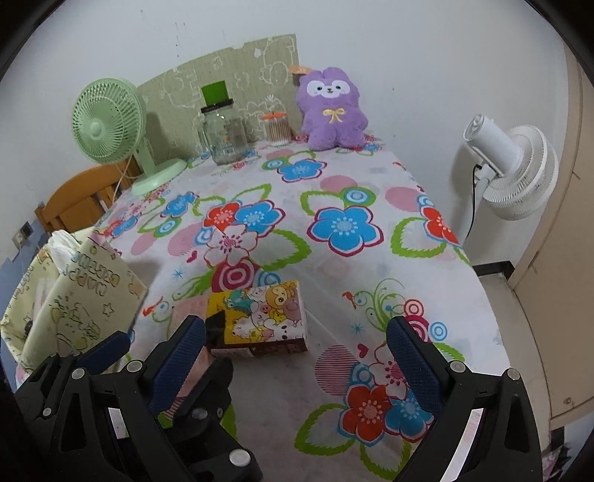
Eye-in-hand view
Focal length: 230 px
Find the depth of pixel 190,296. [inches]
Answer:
Estimated at 8 in.
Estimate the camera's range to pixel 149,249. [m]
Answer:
That's 0.28 m.
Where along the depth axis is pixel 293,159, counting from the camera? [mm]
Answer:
It's 411 mm away.
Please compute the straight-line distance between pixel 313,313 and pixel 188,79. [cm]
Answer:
The distance is about 63 cm.
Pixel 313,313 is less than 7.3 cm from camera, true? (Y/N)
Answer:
N
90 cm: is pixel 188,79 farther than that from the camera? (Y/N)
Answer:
N
